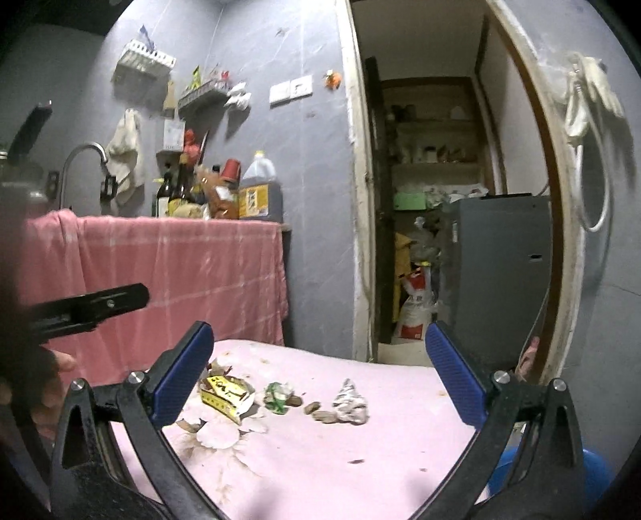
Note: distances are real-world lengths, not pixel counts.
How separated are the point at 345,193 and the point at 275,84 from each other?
52.7 centimetres

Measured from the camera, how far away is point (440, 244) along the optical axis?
4.508 feet

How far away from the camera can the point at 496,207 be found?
0.813 m

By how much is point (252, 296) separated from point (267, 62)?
36.20 inches

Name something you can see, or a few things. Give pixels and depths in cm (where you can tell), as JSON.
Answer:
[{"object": "pink flowered tablecloth", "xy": [305, 460], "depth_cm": 16.1}, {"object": "yellow wrapper", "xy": [226, 394], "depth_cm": 24.0}, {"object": "blue bin", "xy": [593, 468]}, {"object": "pink towel", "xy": [172, 272], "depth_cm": 37.9}, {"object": "green wrapper", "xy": [279, 396], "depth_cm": 25.3}, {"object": "crumpled grey-white paper", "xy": [351, 402], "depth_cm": 23.4}]

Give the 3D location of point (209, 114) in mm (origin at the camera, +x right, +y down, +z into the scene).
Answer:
(-477, -633, 908)

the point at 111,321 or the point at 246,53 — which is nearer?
the point at 111,321

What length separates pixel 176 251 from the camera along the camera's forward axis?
385 millimetres

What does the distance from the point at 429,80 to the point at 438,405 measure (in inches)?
90.68

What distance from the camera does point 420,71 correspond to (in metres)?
1.508

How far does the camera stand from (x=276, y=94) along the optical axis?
762mm

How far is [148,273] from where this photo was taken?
0.332 metres

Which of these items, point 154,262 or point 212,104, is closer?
point 154,262

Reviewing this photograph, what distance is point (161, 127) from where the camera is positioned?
759mm

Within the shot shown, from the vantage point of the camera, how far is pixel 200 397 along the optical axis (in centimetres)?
24.0

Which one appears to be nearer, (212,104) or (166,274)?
(166,274)

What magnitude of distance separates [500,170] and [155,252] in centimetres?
199.1

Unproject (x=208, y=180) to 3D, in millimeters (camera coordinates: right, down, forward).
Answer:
(-339, -237, 706)
